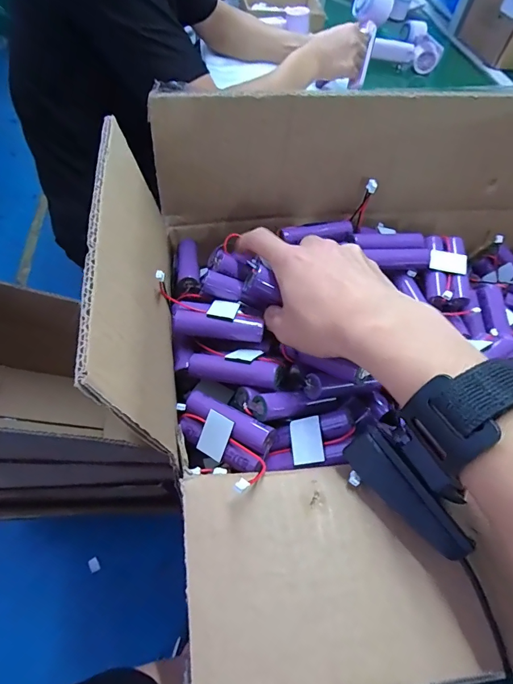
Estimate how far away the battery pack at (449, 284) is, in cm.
35.4
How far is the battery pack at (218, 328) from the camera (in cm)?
29.5
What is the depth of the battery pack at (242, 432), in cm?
27.3
